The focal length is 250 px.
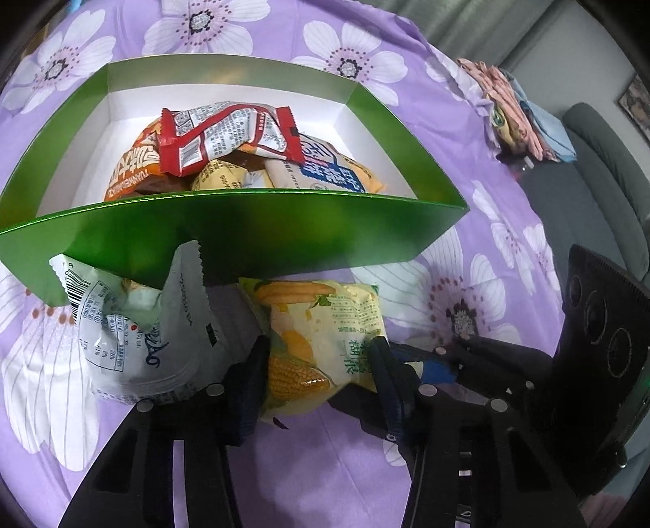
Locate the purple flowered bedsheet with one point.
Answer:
[446, 122]

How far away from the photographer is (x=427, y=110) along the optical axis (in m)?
0.414

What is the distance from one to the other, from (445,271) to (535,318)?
0.747 ft

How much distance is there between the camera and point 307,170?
121mm

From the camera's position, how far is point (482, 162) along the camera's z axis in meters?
0.536

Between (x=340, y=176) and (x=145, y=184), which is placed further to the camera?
(x=340, y=176)

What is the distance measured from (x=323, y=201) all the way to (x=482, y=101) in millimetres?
698

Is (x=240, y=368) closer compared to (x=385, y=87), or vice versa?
(x=240, y=368)

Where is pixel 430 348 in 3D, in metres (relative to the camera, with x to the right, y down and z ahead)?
(0.078, 0.051, 0.163)

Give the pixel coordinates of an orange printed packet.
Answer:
[130,167]

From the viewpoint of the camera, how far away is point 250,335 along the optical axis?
123mm

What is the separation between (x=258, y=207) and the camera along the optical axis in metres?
0.085

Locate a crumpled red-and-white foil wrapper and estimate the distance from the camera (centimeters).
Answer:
(227, 138), 9.8 centimeters

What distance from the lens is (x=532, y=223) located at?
51.1cm

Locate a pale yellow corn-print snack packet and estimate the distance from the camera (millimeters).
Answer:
(321, 333), 108 millimeters

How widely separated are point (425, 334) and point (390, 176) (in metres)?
0.139

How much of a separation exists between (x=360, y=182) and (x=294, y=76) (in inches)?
6.17

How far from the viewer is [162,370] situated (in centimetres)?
6.3

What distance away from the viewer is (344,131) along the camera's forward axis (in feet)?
0.823

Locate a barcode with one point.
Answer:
(76, 290)

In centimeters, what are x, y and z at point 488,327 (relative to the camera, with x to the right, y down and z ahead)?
(16.3, 4.9, 20.4)

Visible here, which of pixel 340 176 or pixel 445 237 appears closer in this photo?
pixel 340 176

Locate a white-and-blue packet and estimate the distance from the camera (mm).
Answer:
(328,167), 138 mm
